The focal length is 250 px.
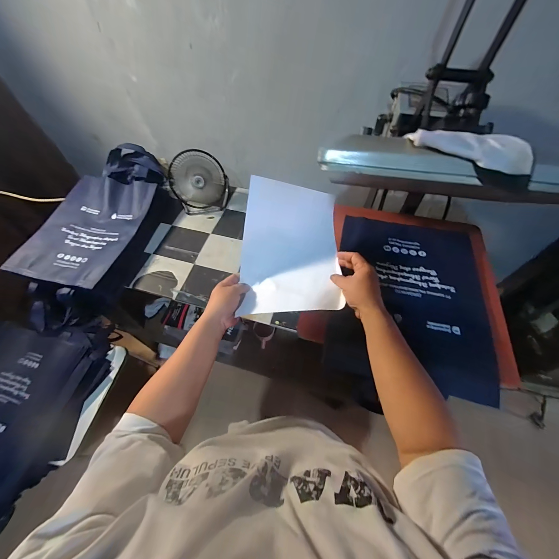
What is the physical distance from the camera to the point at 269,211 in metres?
0.490

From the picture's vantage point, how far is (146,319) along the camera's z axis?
1.146 m

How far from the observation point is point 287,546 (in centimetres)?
18.4

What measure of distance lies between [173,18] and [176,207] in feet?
1.665

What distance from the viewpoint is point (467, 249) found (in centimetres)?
57.4

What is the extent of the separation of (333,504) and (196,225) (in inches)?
31.33

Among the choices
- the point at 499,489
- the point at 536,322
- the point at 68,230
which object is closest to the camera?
the point at 68,230

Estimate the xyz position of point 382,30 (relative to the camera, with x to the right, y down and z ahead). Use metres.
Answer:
(0.247, -0.600, 0.591)

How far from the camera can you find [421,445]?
1.066 ft

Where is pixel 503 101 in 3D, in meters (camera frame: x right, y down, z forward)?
(0.584, -0.466, 0.641)

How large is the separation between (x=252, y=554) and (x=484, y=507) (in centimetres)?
22.8

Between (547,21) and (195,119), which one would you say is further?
(195,119)

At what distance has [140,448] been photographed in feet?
0.963

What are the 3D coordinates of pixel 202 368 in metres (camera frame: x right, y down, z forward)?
(-0.125, 0.145, 0.399)

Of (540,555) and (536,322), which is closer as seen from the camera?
(536,322)

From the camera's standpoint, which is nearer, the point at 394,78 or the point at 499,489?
the point at 394,78

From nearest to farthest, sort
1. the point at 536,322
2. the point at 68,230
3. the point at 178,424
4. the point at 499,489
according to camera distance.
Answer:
the point at 178,424 < the point at 68,230 < the point at 536,322 < the point at 499,489

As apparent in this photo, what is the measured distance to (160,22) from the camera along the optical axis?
0.676 metres

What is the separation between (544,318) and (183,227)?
4.133 ft

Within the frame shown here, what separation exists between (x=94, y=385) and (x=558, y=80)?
5.277 feet

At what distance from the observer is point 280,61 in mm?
677

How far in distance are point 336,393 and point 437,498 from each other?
1.664ft

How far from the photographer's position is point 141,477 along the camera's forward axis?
252 mm
